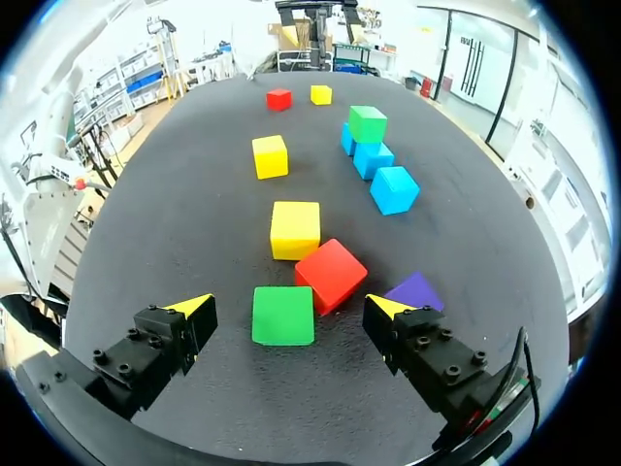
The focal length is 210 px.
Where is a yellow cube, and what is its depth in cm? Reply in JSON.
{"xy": [296, 230], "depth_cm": 12.2}
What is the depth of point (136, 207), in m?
0.177
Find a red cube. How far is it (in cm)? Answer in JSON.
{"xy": [331, 271], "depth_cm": 10.7}
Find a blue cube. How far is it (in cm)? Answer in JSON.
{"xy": [395, 189], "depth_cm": 14.8}
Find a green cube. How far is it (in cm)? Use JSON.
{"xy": [283, 317], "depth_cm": 9.2}
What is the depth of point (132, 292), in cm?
12.2
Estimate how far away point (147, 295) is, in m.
0.122
